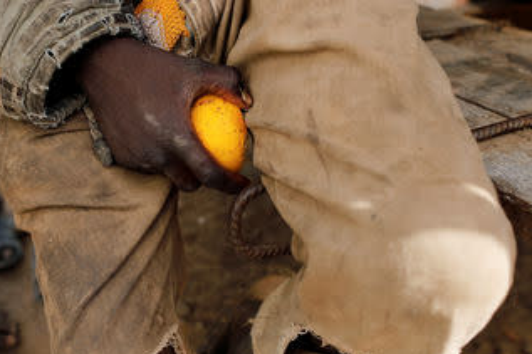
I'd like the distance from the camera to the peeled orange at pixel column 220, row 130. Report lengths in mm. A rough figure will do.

651 mm

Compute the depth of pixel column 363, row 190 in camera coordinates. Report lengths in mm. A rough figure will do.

604 mm

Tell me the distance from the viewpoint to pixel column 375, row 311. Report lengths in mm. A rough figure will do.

604 mm

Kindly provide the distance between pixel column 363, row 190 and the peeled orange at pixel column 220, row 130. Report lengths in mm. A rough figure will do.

120 mm

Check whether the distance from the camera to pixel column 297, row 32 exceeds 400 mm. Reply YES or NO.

YES

